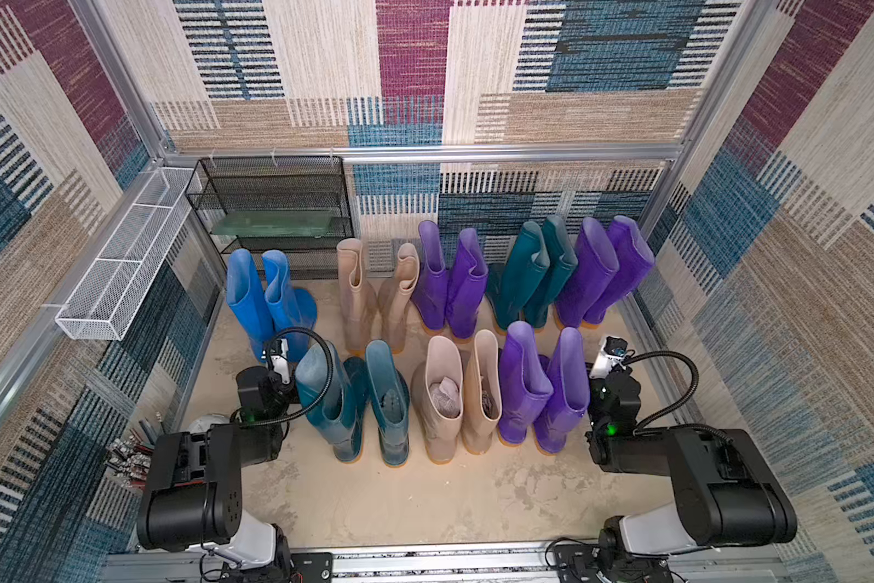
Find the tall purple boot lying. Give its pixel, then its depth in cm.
(634, 257), 89.9 cm
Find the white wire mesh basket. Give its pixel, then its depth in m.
(114, 285), 0.742 m
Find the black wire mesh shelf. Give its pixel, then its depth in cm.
(300, 207), 109.6 cm
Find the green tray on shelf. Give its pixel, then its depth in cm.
(237, 223), 99.7 cm
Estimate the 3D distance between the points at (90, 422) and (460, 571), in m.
0.722
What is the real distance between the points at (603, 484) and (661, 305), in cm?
52.0
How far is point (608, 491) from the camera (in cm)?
84.3
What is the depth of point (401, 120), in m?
0.913
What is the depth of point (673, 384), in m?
1.043
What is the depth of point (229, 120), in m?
0.900
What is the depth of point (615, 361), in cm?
78.3
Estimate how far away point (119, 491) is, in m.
0.811
